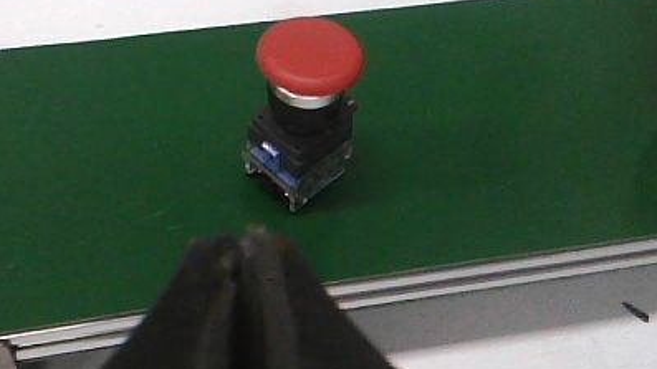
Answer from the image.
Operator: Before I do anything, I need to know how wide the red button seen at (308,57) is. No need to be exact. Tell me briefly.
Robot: To grasp the red button seen at (308,57), the gripper must open about 4 cm.
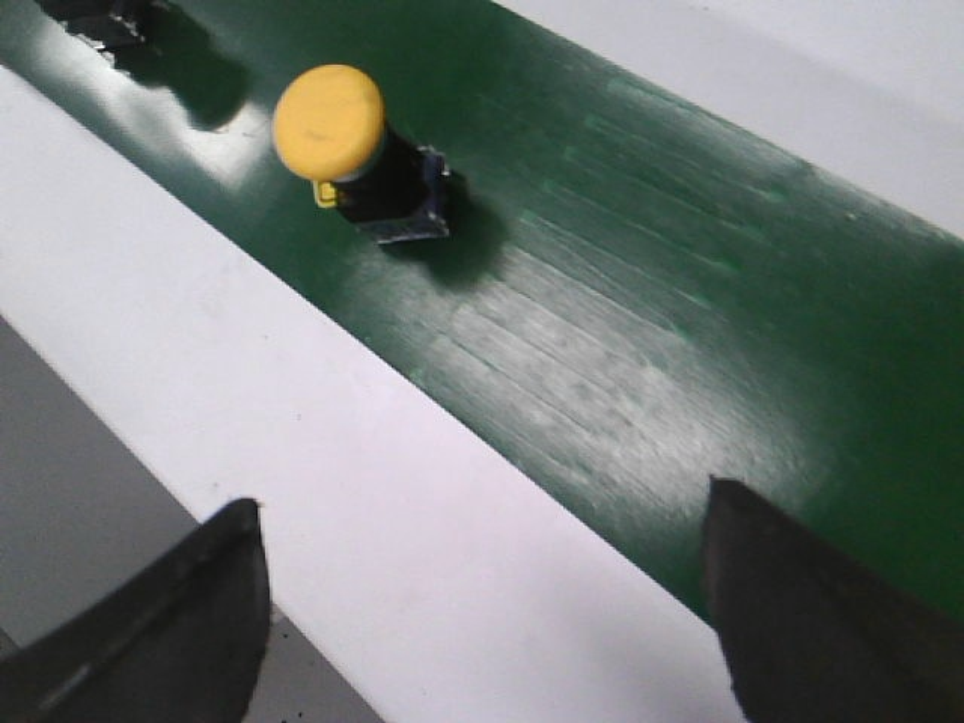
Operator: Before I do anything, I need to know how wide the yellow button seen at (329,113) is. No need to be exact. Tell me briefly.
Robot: To grasp the yellow button seen at (329,113), the gripper must open about 3 cm.
